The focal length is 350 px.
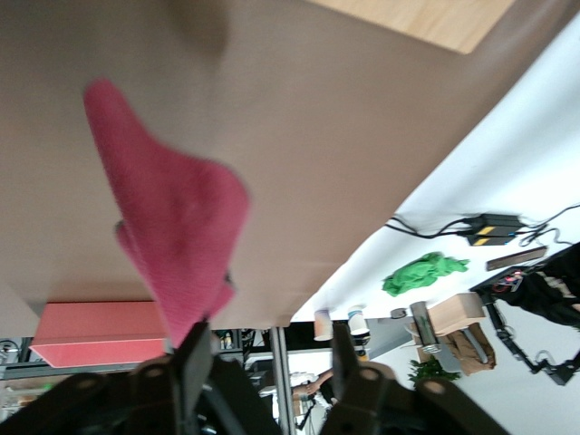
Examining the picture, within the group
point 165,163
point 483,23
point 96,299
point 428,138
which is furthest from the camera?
point 96,299

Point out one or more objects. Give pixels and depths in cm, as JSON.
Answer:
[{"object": "cloth", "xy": [177, 217], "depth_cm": 25.3}]

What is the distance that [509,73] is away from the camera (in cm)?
42.7

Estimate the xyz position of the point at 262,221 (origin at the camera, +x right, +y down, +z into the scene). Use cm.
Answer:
(-5.5, 0.0, 63.3)

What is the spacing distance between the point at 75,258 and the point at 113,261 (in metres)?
0.064

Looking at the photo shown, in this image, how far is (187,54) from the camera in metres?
0.345

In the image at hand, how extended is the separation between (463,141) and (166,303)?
489mm

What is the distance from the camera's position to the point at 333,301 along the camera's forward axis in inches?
43.55

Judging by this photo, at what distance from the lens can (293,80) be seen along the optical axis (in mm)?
388

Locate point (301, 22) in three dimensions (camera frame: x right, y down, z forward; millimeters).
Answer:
(8, -191, 334)

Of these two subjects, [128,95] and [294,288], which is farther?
[294,288]

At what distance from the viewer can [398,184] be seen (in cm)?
59.8

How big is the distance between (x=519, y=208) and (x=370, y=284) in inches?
16.97

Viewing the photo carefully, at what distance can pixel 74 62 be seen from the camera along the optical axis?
0.335 meters

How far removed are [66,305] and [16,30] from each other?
67.4 cm

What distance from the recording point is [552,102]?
1.601 ft

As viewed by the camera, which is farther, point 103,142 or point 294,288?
point 294,288

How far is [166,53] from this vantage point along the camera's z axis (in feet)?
1.117
